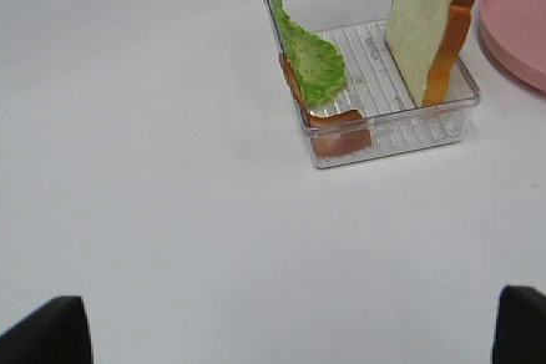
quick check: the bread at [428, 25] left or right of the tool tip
Going by the photo, right.
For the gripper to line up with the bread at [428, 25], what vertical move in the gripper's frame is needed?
1.0 cm up in the wrist view.
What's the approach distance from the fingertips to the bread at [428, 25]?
Approximately 37.9 cm.
